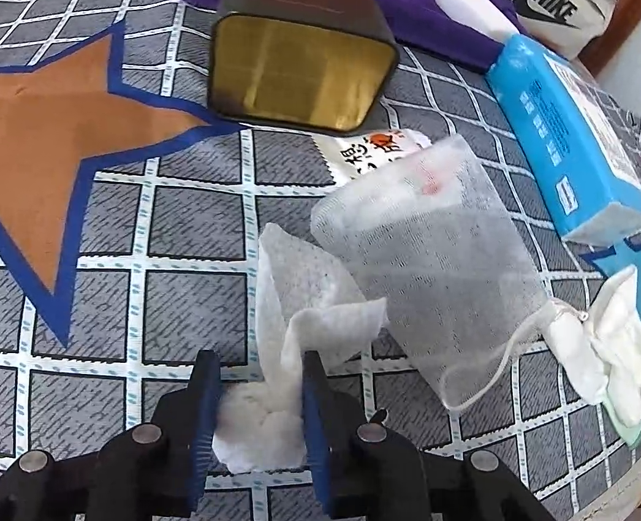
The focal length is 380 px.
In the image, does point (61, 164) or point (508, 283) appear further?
point (508, 283)

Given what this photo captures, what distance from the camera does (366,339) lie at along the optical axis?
0.438ft

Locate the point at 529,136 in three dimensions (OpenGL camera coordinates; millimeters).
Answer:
(158, 90, -238)

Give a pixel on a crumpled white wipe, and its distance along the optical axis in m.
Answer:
(263, 433), 0.103 m

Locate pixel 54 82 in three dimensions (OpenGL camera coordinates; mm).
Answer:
(-137, 98, -147)

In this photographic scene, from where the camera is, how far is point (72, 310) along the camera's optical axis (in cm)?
11.2

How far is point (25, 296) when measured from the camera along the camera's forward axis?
4.23 inches

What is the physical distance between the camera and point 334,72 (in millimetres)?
151

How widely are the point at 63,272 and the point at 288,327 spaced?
0.282ft

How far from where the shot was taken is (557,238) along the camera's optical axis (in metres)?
0.217

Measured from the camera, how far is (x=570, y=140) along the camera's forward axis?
0.200 metres

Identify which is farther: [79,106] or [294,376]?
[79,106]

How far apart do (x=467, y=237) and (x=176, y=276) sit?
125mm

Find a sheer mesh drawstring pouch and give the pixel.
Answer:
[435, 264]

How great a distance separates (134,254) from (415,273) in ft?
0.379

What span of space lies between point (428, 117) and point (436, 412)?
17.0cm

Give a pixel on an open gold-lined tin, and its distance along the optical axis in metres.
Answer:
[300,77], 0.153 metres

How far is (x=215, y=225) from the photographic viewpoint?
5.63 inches

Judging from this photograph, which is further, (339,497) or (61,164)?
(61,164)

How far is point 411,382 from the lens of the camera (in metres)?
0.144
